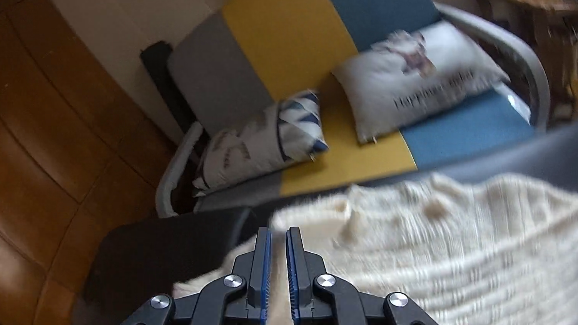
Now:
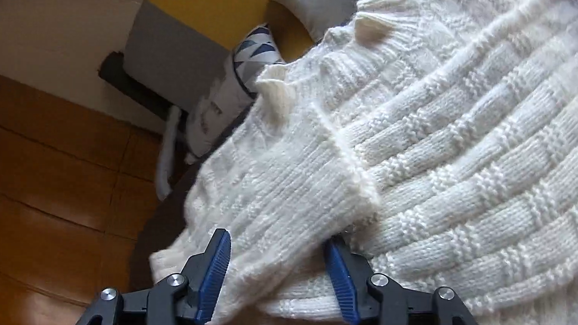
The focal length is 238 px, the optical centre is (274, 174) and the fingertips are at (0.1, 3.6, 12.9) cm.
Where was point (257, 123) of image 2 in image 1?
[331, 231]
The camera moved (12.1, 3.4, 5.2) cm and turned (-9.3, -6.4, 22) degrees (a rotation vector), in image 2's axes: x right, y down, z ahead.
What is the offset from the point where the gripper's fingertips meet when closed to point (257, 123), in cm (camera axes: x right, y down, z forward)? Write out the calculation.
In image 1: (331, 231)
Lens distortion: small
Without the rotation = (331, 231) rotated by (9.3, 6.4, -22) degrees = (369, 163)
Disparity in x = 369 − 257 = 112 px
Pixels from centre = 369 − 274 = 95 px
Depth = (focal length × move right − pixels from centre × move ahead) / disparity = (238 × 12.1 − 95 × 5.2) / 112 = (2879.8 − 494) / 112 = 2385.8 / 112 = 21.3 cm
Right of the camera = (x − centre x) × depth / focal length = (257 − 274) × 21.3 / 238 = -1.5 cm
Down from the camera = (y − centre y) × depth / focal length = (123 − 174) × 21.3 / 238 = -4.6 cm
From the fingertips = (right, down, depth) − fingertips = (-1.5, -4.6, 21.3) − (0.1, 3.6, 12.9) = (-1.6, -8.2, 8.4) cm
Between the fingers? no
